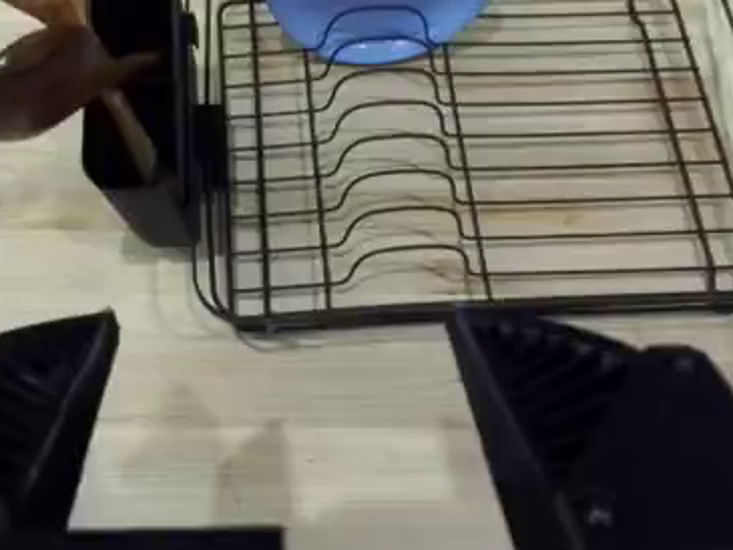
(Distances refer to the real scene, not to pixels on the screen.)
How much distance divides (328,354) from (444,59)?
25.5cm

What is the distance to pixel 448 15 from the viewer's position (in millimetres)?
555

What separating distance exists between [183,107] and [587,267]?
29.9 cm

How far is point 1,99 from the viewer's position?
10.99 inches

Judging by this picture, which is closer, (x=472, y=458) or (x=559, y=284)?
(x=472, y=458)

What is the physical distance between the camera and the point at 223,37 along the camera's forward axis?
22.25 inches

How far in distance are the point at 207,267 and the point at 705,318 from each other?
1.122ft

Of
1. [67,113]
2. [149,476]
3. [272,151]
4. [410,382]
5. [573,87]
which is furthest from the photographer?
[573,87]

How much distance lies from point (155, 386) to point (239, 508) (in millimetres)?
94

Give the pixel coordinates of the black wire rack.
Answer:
(503,125)

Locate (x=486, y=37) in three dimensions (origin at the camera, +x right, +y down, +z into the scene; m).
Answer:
(0.094, -0.190, 0.596)

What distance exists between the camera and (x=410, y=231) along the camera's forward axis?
52.9cm

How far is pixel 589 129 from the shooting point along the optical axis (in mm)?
578

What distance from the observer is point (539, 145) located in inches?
22.33

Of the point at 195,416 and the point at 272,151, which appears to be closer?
the point at 195,416

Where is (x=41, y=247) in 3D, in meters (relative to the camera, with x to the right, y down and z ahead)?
(-0.227, -0.019, 0.489)

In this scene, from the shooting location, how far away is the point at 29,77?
11.14 inches

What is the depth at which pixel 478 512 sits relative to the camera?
470mm
